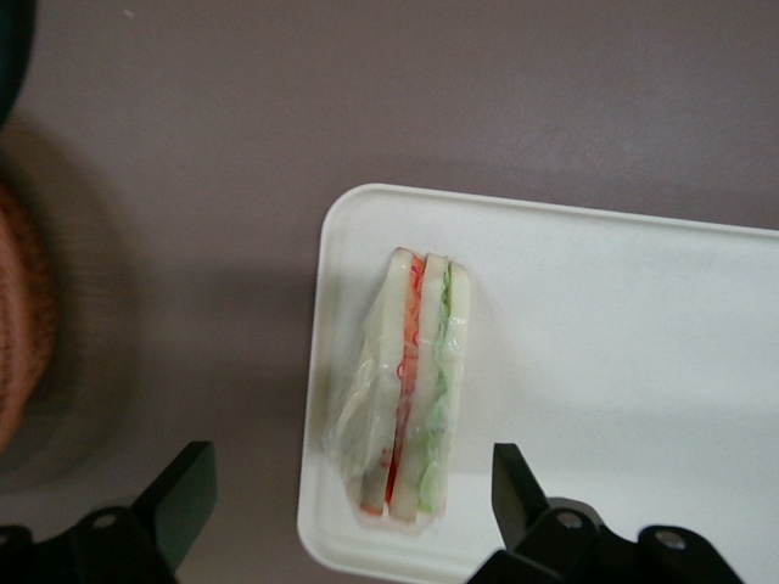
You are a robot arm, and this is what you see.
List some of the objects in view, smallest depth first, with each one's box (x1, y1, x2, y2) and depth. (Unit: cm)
- wrapped sandwich: [327, 248, 470, 523], 25.1 cm
- brown woven basket: [0, 184, 57, 451], 27.1 cm
- white tray: [298, 185, 779, 584], 28.8 cm

